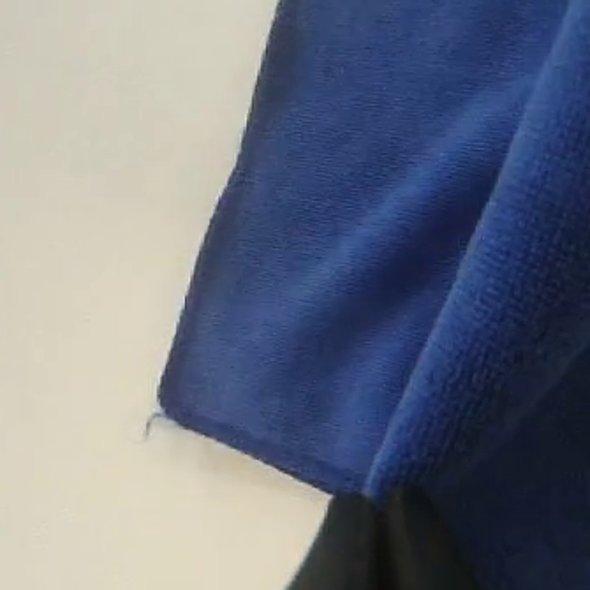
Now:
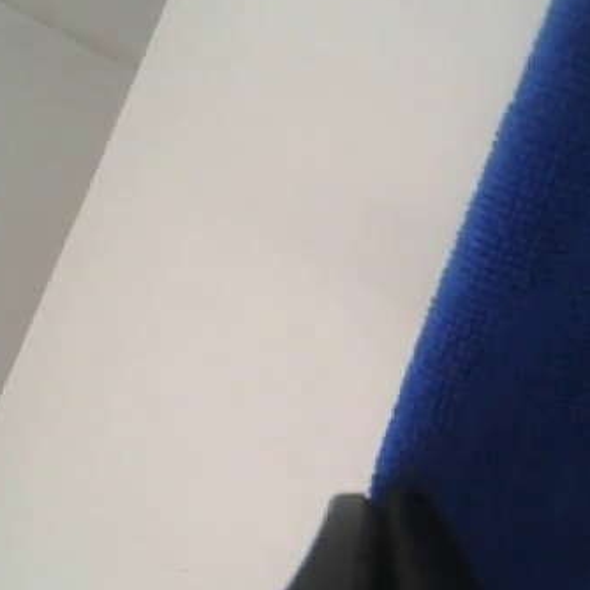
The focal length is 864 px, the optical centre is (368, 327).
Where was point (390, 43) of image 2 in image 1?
[51, 40]
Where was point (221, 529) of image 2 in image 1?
out of view
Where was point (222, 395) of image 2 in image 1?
out of view
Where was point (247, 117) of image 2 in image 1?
out of view
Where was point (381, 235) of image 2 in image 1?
[59, 199]
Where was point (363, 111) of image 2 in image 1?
[35, 99]
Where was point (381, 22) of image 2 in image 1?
[42, 23]
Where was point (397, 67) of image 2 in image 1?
[58, 61]
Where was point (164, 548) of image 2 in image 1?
out of view
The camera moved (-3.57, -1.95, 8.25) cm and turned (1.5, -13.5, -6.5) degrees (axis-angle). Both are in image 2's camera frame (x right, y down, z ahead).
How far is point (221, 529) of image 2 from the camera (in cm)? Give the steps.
Same point in image 1: out of view, so can't triangulate
Estimated depth ≈ 28.9 cm
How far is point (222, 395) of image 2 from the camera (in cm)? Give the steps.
Same point in image 1: out of view, so can't triangulate
Estimated depth ≈ 30.5 cm
